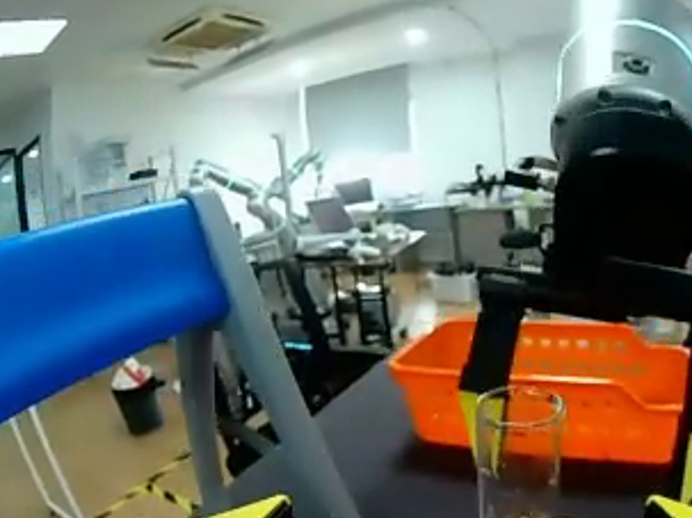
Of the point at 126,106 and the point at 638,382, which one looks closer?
the point at 638,382

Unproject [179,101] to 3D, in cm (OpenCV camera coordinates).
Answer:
(-192.9, -177.2, 503.9)

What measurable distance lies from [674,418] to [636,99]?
26.5cm

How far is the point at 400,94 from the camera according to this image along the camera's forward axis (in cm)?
562.1

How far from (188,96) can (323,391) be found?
4.682 meters

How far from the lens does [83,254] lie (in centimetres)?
20.4

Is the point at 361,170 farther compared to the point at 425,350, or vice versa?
the point at 361,170

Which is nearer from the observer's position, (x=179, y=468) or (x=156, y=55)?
(x=179, y=468)

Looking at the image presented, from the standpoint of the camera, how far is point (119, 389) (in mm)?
2227

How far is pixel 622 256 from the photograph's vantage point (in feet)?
0.663

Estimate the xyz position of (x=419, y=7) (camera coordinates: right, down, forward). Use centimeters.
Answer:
(48.4, -211.3, 364.6)

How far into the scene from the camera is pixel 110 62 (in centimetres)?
389.4

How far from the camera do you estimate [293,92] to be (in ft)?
21.115

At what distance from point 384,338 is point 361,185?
3.422 meters

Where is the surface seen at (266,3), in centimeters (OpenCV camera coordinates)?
(-73.6, -202.1, 345.4)

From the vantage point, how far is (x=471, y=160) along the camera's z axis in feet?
17.181

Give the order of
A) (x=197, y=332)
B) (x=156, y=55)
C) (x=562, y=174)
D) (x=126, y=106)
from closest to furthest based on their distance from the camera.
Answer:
1. (x=562, y=174)
2. (x=197, y=332)
3. (x=156, y=55)
4. (x=126, y=106)

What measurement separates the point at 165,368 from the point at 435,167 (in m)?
3.680

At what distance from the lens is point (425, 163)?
5.577m

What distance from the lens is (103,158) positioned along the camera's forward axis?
4.173 m

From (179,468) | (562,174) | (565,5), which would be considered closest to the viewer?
(562,174)

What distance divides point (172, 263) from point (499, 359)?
172 mm

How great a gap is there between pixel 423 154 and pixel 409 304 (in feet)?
7.645
